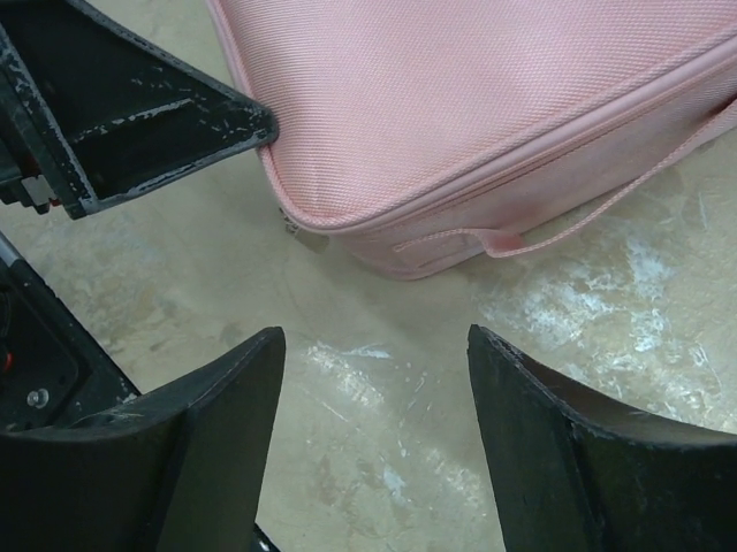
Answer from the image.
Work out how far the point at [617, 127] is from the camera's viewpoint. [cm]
15.8

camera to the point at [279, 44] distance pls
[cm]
19.9

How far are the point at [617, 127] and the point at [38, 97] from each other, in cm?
18.6

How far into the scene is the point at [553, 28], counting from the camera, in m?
0.160

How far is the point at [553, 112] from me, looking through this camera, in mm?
154

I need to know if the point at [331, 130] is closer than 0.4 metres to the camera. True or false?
true

